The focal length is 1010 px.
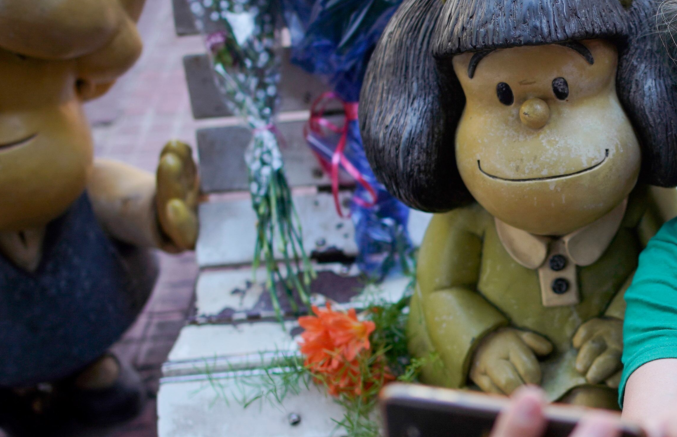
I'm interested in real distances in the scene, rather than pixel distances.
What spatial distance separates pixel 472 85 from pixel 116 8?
1274 mm

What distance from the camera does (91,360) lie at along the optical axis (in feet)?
10.7

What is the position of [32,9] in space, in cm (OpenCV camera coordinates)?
(-76, -52, 264)

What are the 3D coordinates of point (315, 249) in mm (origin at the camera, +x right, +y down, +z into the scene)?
(-71, 98, 3206)

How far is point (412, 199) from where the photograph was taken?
6.97 feet

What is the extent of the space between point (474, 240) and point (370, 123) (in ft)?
1.38

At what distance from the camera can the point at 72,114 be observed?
118 inches

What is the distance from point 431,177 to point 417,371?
1.98ft

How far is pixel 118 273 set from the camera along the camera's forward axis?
3.26m

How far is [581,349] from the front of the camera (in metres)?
2.18

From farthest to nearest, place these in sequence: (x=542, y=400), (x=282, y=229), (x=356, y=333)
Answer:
1. (x=282, y=229)
2. (x=356, y=333)
3. (x=542, y=400)

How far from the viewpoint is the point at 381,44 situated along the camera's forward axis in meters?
2.18

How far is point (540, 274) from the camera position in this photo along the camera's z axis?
7.33 feet

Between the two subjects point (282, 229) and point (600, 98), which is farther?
point (282, 229)

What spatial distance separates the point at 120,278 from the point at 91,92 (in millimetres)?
579

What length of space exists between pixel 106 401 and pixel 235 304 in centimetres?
82

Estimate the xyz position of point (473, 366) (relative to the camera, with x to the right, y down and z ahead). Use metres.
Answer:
(0.31, 0.33, 2.27)

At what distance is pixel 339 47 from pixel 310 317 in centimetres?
84

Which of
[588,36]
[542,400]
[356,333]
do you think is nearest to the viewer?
[542,400]

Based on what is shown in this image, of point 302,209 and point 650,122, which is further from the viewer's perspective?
point 302,209

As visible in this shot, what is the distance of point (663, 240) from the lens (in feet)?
6.20

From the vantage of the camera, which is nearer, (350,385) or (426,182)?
(426,182)

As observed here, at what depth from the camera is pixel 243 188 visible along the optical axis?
11.0 feet
